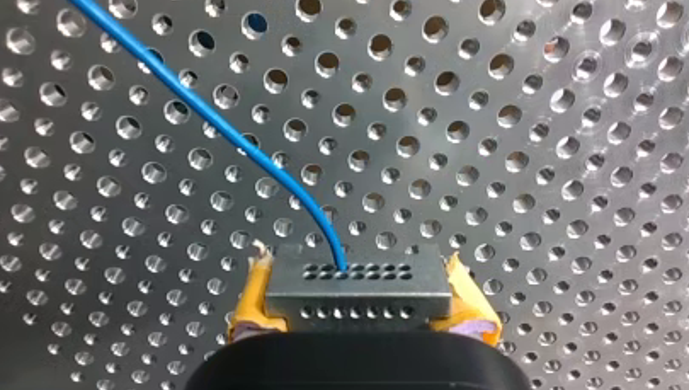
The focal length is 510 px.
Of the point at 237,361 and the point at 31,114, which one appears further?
the point at 31,114

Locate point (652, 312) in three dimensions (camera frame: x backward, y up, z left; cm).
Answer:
(-24.6, -5.7, -14.9)

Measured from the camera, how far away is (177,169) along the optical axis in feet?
0.679

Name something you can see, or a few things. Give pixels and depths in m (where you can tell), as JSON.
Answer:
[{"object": "blue cable", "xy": [222, 125]}, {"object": "grey connector", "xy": [358, 292], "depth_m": 0.112}]

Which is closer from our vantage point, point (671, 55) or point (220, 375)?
point (220, 375)

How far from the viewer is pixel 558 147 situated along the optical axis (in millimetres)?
209

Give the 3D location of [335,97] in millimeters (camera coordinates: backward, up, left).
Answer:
(-194, 37, 3)

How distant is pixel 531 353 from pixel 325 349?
0.216m

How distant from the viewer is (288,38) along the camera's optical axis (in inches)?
7.27

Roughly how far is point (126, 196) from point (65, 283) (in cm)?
5.7

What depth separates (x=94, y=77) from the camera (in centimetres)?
19.1

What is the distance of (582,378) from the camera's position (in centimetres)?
26.7

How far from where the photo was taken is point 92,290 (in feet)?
0.769

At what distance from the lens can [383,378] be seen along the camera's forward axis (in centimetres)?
7.4

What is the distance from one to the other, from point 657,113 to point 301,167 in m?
0.140

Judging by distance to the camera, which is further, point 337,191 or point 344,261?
point 337,191

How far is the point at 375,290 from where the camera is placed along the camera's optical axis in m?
0.112

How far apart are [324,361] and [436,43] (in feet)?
0.455
